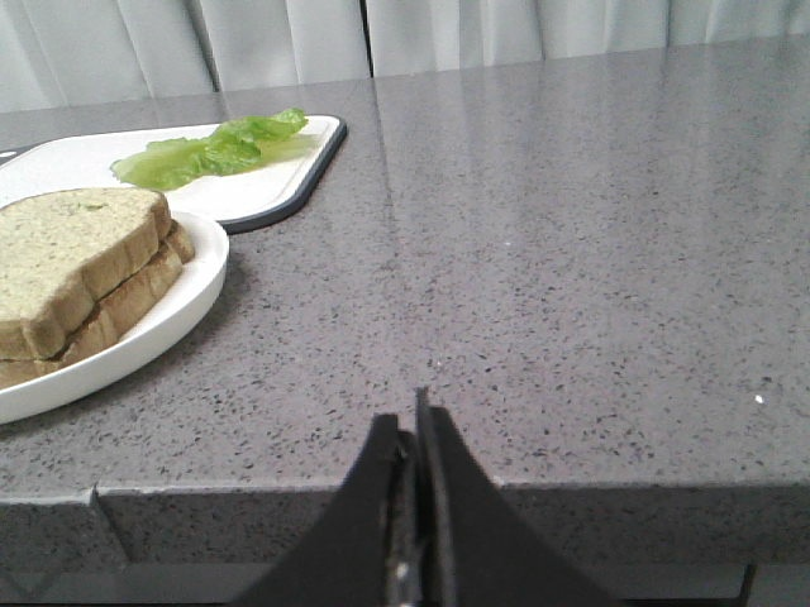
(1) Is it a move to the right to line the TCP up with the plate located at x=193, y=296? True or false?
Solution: false
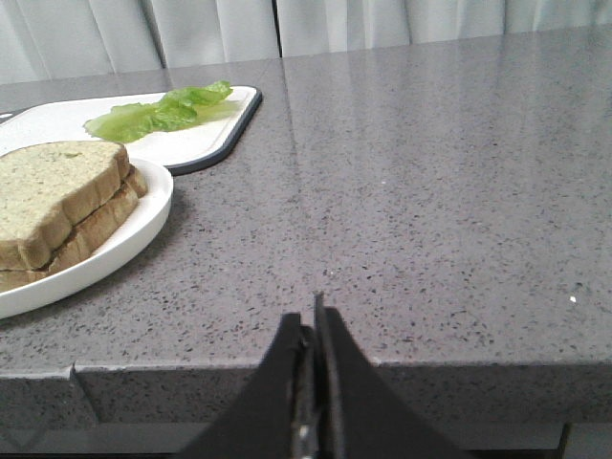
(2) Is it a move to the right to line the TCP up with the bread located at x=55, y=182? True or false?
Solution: false
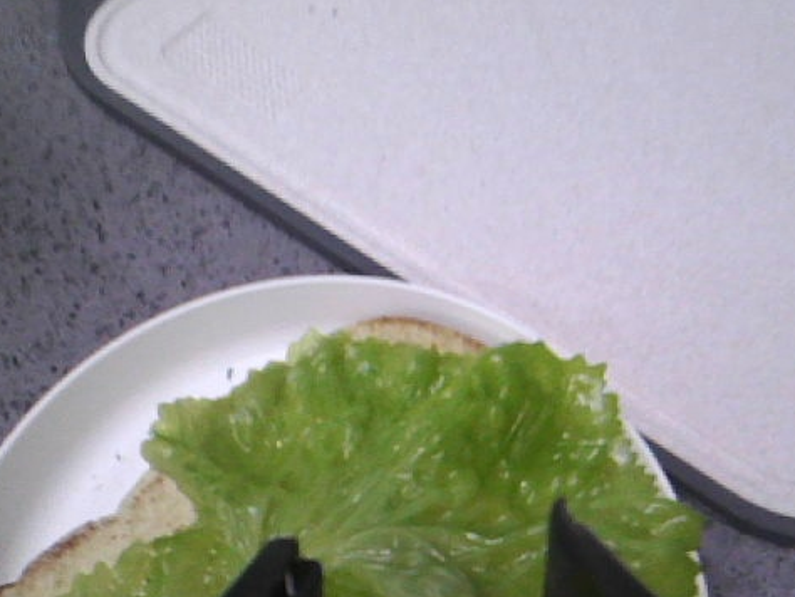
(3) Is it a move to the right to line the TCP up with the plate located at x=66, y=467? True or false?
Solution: false
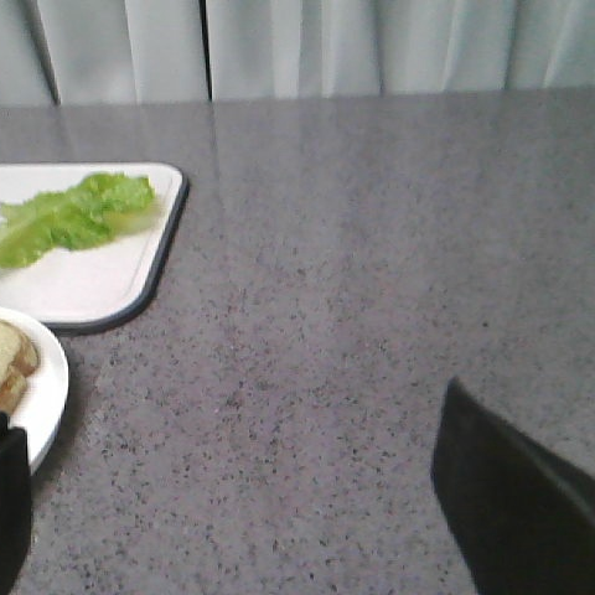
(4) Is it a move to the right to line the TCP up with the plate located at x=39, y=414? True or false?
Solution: false
